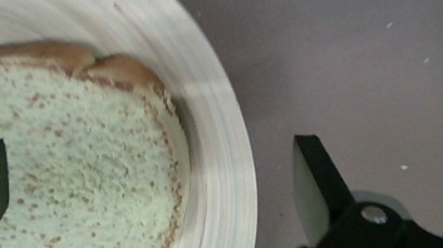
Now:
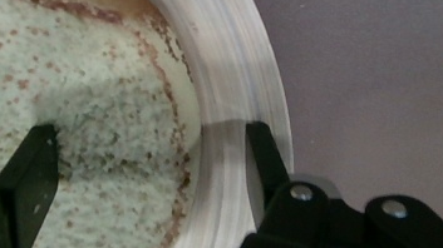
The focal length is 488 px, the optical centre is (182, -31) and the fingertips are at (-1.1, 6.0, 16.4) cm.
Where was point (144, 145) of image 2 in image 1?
[148, 176]
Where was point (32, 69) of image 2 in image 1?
[65, 122]
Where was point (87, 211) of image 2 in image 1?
[106, 225]
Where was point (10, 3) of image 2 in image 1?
[50, 76]
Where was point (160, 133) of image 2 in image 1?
[159, 168]
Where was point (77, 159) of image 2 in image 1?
[98, 188]
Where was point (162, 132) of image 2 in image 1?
[161, 167]
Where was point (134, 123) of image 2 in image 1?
[141, 161]
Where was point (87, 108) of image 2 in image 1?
[106, 150]
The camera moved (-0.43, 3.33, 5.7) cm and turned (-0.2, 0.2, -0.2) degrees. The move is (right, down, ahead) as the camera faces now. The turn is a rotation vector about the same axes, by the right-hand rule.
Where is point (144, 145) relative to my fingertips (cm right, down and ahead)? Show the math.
In image 1: (148, 176)
Lens distortion: small
Without the rotation = (148, 176) rotated by (0.2, -0.2, 0.2) degrees = (146, 174)
Parallax in y = 174 − 145 = 29 px
Pixels from centre = 174 − (-31) = 205 px
Depth = (focal length × move down − pixels from centre × move ahead) / parallax = (488 × 3.33 − 205 × 5.7) / 29 = (1625.04 − 1168.5) / 29 = 456.54 / 29 = 15.7 cm
Right of the camera = (x − centre x) × depth / focal length = (144 − 182) × 15.7 / 488 = -1.2 cm
Down from the camera = (y − centre y) × depth / focal length = (145 − (-31)) × 15.7 / 488 = 5.7 cm
From the fingertips = (right, down, depth) − fingertips = (-1.2, 5.7, 15.7) − (-1.1, 6.0, 16.4) = (-0.1, -0.3, -0.7) cm
Between the fingers? yes
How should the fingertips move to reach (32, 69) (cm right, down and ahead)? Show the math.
In image 1: (65, 122)
Lens distortion: small
Without the rotation = (65, 122) rotated by (0.2, -0.2, 0.2) degrees = (63, 120)
Parallax in y = 120 − 69 = 51 px
Pixels from centre = 120 − (-31) = 151 px
Depth = (focal length × move down − pixels from centre × move ahead) / parallax = (488 × 3.33 − 151 × 5.7) / 51 = (1625.04 − 860.7) / 51 = 764.34 / 51 = 15.0 cm
Right of the camera = (x − centre x) × depth / focal length = (32 − 182) × 15.0 / 488 = -4.6 cm
Down from the camera = (y − centre y) × depth / focal length = (69 − (-31)) × 15.0 / 488 = 3.1 cm
From the fingertips = (right, down, depth) − fingertips = (-4.6, 3.1, 15.0) − (-1.1, 6.0, 16.4) = (-3.5, -2.9, -1.4) cm
Between the fingers? no
